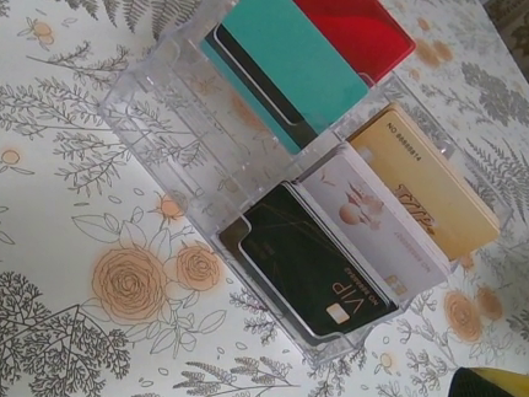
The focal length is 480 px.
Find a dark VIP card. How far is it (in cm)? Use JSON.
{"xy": [305, 266], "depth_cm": 25.7}
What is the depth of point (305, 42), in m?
0.26
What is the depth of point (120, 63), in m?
0.31
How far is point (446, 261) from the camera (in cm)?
24.7
